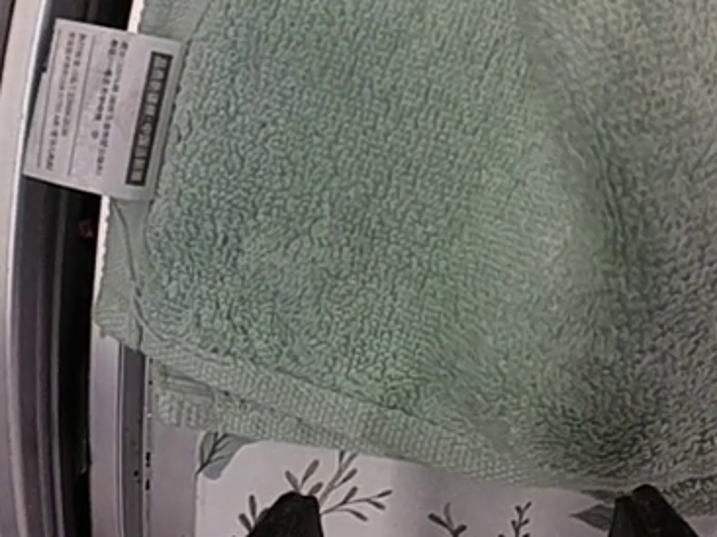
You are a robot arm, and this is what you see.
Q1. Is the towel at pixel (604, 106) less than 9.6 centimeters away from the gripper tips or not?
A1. yes

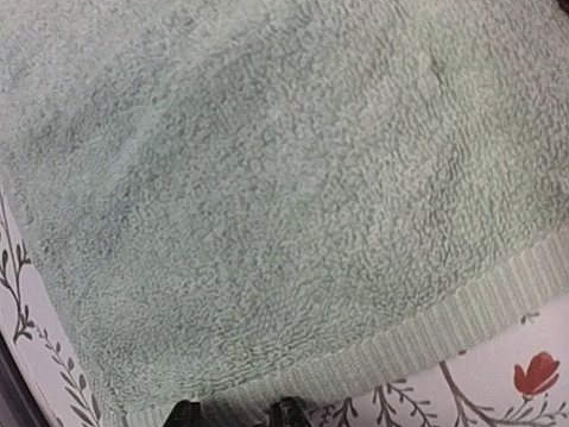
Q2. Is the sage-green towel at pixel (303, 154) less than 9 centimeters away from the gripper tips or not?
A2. yes

